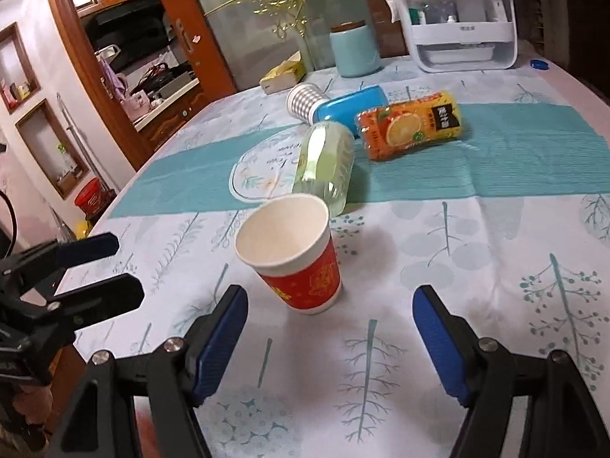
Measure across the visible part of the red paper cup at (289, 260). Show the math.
Actual size ≈ 6.1 cm
Opposite edges: (267, 284), (329, 220)
Size in pixels = √((329 − 267)² + (284 − 220)²) = 89 px
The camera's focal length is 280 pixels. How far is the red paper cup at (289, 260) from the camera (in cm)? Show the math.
Depth = focal length × actual size ÷ size in pixels = 280 × 6.1 ÷ 89 = 19.2 cm
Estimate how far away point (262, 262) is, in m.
0.176
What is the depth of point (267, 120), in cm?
56.2
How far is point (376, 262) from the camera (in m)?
0.237
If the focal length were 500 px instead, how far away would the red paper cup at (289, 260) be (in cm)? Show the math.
Depth = focal length × actual size ÷ size in pixels = 500 × 6.1 ÷ 89 = 34.3 cm
